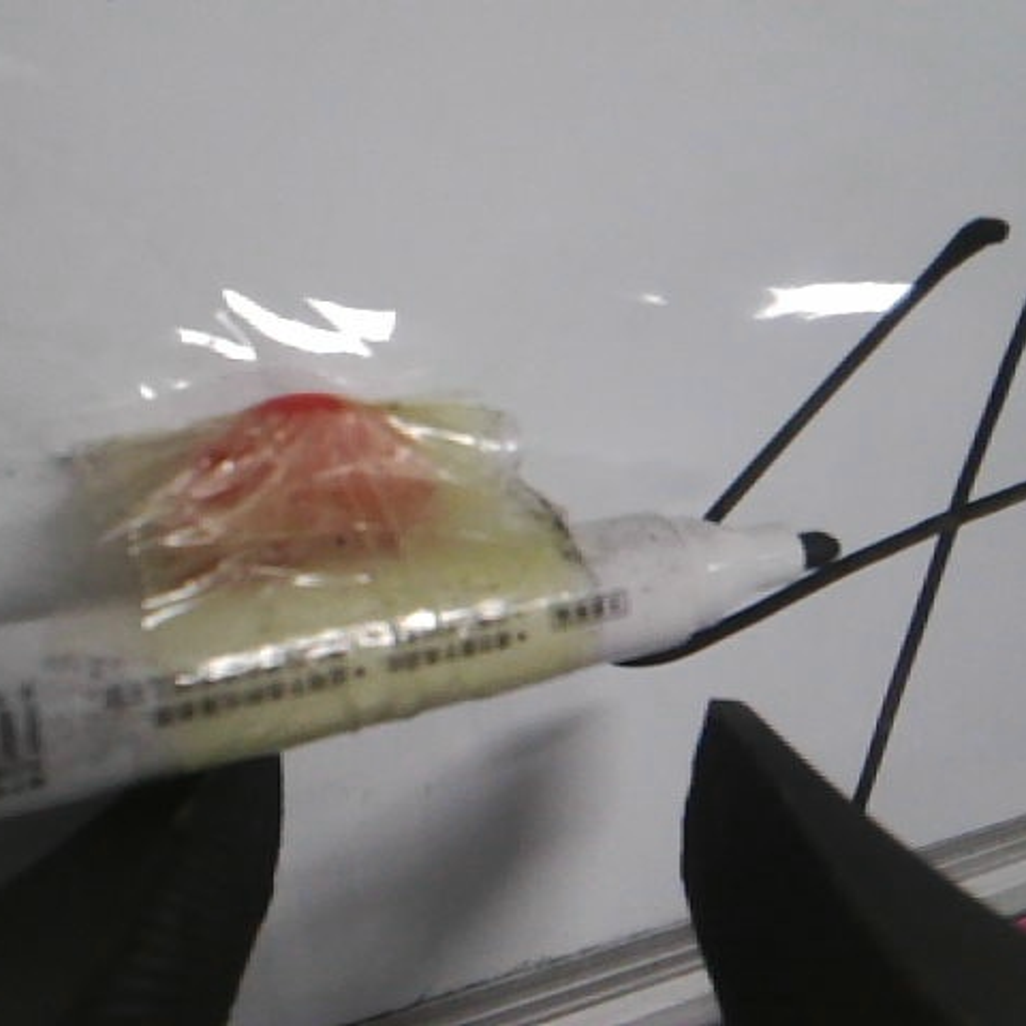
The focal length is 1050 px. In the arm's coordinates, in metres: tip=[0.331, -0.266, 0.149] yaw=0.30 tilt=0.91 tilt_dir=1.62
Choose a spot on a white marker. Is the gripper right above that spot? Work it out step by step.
White marker: pixel (336, 644)
Where the gripper would land: (424, 807)
Offset right in the image ≈ -0.022 m
Offset up in the image ≈ 0.004 m
Image right, in the arm's axes = (cos(yaw), sin(yaw)) = (cos(0.30), sin(0.30)) = (0.955, 0.296)
Image up, in the arm's axes = (-sin(yaw), cos(yaw)) = (-0.296, 0.955)
Move = offset right * image right + offset up * image up = -0.022 * (0.955, 0.296) + 0.004 * (-0.296, 0.955) = (-0.022, -0.003) m
New position = tip + move = (0.331, -0.266) + (-0.022, -0.003) = (0.309, -0.269) m
Distance to move = sqrt((-0.022)^2 + (-0.003)^2) = 0.022 m
Lined up (within 0.02 m)? 0.022 >= 0.02, so no
